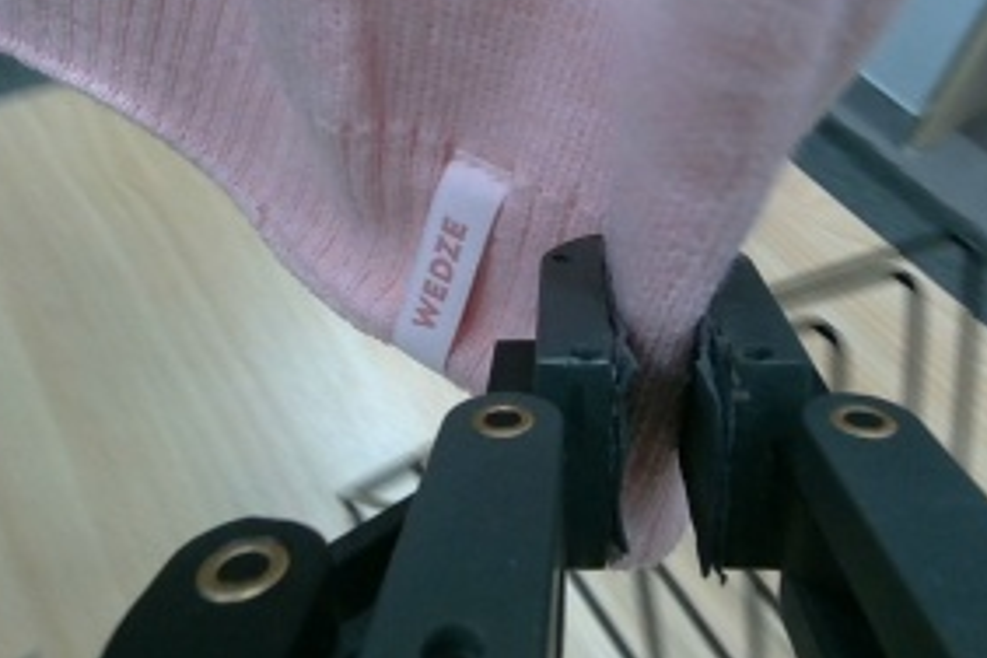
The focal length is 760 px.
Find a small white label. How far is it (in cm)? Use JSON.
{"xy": [470, 187], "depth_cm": 12.9}
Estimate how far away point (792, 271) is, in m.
0.43
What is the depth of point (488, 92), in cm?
12.0
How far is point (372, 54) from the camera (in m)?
0.12
